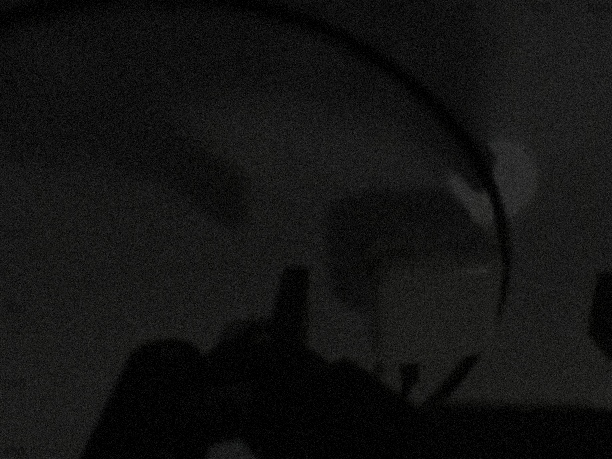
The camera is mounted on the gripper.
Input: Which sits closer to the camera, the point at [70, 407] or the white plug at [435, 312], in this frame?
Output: It's the white plug at [435, 312].
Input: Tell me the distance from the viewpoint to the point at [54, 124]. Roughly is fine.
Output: About 17 cm.
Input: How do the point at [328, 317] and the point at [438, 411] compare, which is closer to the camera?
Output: It's the point at [438, 411].
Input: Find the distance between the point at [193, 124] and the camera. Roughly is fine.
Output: It's roughly 17 cm from the lens.
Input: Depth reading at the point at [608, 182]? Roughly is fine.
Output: 20 cm from the camera.
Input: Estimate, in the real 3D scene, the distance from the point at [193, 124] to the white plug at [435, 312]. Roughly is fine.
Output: ~10 cm
